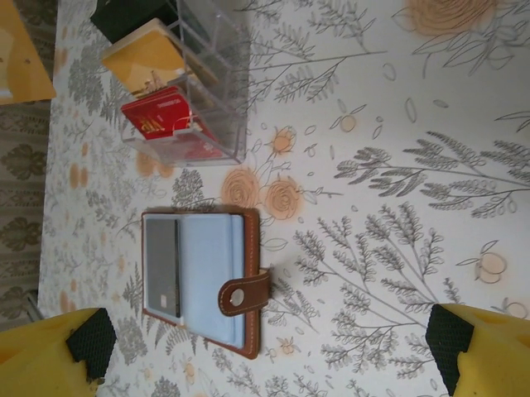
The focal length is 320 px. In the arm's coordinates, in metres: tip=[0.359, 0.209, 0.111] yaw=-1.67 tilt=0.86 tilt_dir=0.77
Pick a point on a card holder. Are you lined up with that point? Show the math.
Card holder: at (234, 302)
Spot straight below the gripper: (395, 276)
Offset right in the image ≈ -0.078 m
Offset up in the image ≈ -0.016 m
Image right, in the arm's axes = (cos(yaw), sin(yaw)) = (cos(-1.67), sin(-1.67)) = (-0.099, -0.995)
Image up, in the arm's axes = (-sin(yaw), cos(yaw)) = (0.995, -0.099)
Move = offset right × image right + offset up × image up = -0.078 × (-0.099, -0.995) + (-0.016) × (0.995, -0.099) = (-0.008, 0.079) m
New position = tip + move = (0.359, 0.209) + (-0.008, 0.079) = (0.351, 0.288) m
Length of the move = √((-0.008)² + 0.079²) = 0.079 m
Lined up (within 0.02 m)? 0.079 ≥ 0.02, so no
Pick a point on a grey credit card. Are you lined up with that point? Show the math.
Grey credit card: at (162, 293)
Spot straight below the gripper: (395, 276)
Offset right in the image ≈ -0.208 m
Offset up in the image ≈ -0.033 m
Image right, in the arm's axes = (cos(yaw), sin(yaw)) = (cos(-1.67), sin(-1.67)) = (-0.099, -0.995)
Image up, in the arm's axes = (-sin(yaw), cos(yaw)) = (0.995, -0.099)
Move = offset right × image right + offset up × image up = -0.208 × (-0.099, -0.995) + (-0.033) × (0.995, -0.099) = (-0.012, 0.210) m
New position = tip + move = (0.359, 0.209) + (-0.012, 0.210) = (0.347, 0.419) m
Length of the move = √((-0.012)² + 0.210²) = 0.210 m
Lined up (within 0.02 m)? 0.210 ≥ 0.02, so no
